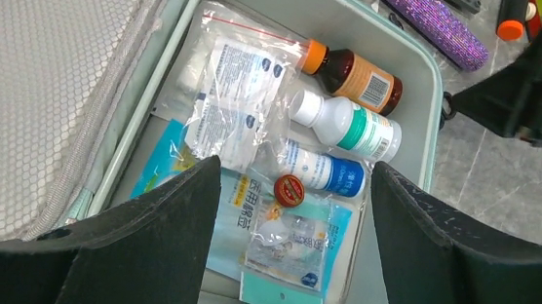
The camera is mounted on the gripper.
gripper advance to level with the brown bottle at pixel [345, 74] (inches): 6.6
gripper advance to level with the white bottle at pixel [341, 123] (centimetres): 12.6
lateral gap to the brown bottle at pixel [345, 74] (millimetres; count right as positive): 35
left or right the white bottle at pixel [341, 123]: right
